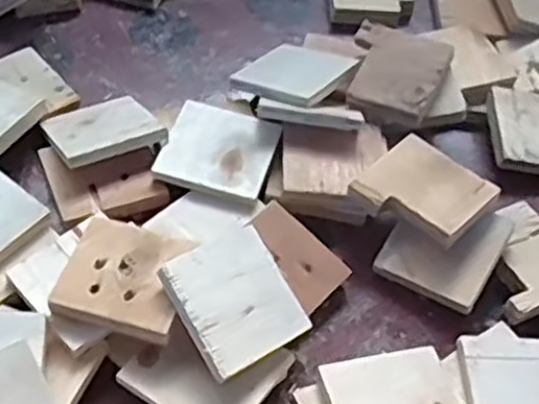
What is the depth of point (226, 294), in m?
0.553
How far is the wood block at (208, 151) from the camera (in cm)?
66.6
